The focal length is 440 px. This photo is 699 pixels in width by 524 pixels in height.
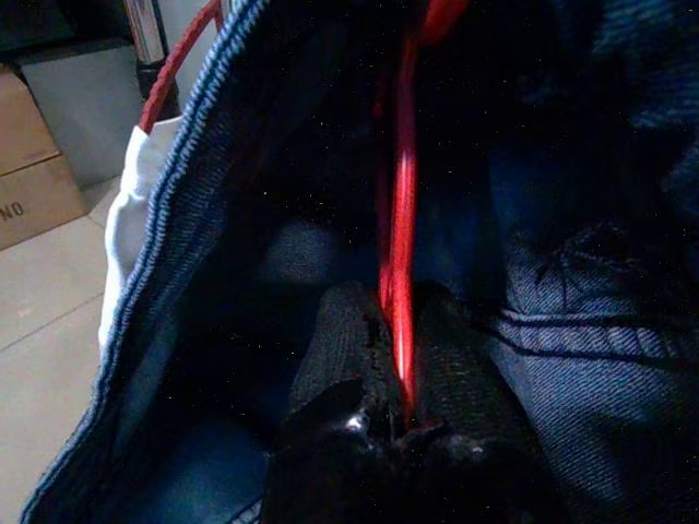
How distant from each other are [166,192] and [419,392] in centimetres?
4.9

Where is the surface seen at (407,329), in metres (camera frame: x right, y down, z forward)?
(0.009, 0.012, 0.070)

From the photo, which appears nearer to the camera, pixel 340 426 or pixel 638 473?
pixel 340 426

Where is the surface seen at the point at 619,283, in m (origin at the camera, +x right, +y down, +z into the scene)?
(0.063, 0.007, 0.102)

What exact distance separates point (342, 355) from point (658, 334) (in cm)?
7.6

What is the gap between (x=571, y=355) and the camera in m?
0.107

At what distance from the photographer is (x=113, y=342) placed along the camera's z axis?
7.9 cm

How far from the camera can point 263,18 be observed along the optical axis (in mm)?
60

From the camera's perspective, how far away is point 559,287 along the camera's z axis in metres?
0.111

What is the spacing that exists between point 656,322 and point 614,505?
0.142ft

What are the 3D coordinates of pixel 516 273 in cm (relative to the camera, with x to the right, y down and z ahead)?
(4.5, 0.5, 11.8)

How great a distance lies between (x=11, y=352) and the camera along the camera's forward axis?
94.8 centimetres

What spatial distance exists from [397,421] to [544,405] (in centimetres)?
6.6

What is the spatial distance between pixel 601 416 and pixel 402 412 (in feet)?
0.221

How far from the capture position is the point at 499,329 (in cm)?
12.1

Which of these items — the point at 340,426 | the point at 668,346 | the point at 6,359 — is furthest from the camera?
the point at 6,359

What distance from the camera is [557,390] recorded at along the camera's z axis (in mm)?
107

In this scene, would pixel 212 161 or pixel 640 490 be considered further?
pixel 640 490

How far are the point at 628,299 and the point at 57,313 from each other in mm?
1187

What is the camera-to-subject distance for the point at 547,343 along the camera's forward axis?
11.1cm

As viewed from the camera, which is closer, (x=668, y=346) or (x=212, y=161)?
(x=212, y=161)

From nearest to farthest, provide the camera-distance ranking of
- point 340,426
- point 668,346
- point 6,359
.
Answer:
point 340,426, point 668,346, point 6,359

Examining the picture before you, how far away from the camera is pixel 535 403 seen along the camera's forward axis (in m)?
0.110
